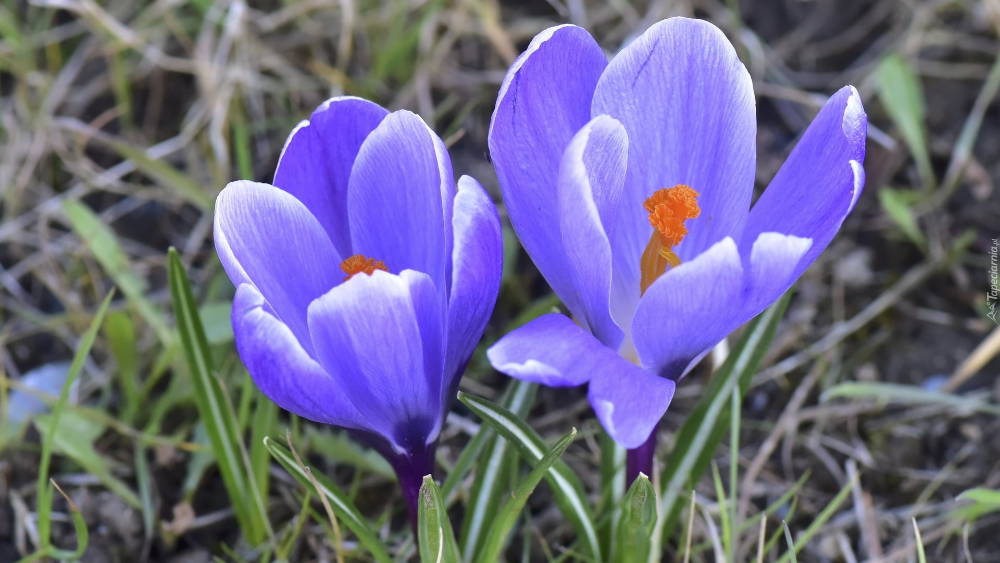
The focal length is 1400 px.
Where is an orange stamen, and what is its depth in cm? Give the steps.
Location: (666, 230)
Edges: (644, 293), (681, 183)
Span in the image = √((681 - 644)² + (293 - 183)²) = 116 px
Physical span ≈ 1.4 cm
Distance = focal length · physical span / span in the image = 1400 · 1.4 / 116 = 16.9 cm
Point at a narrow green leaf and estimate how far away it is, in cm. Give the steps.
Location: (215, 409)
Edges: (171, 248), (257, 543)
Span in the image = √((257 - 171)² + (543 - 248)²) = 307 px
Physical span ≈ 4.4 cm
Distance = focal length · physical span / span in the image = 1400 · 4.4 / 307 = 20.1 cm
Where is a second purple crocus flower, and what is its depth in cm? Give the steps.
Location: (656, 210)
Edges: (628, 475), (700, 22)
Span in the image = √((700 - 628)² + (475 - 22)²) = 459 px
Physical span ≈ 5.6 cm
Distance = focal length · physical span / span in the image = 1400 · 5.6 / 459 = 17.1 cm
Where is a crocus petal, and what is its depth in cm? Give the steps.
Location: (681, 135)
Edges: (621, 321), (687, 21)
Span in the image = √((687 - 621)² + (321 - 21)²) = 307 px
Physical span ≈ 3.9 cm
Distance = focal length · physical span / span in the image = 1400 · 3.9 / 307 = 17.8 cm
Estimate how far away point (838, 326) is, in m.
0.255
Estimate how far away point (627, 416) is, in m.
0.153
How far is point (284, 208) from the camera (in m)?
0.173
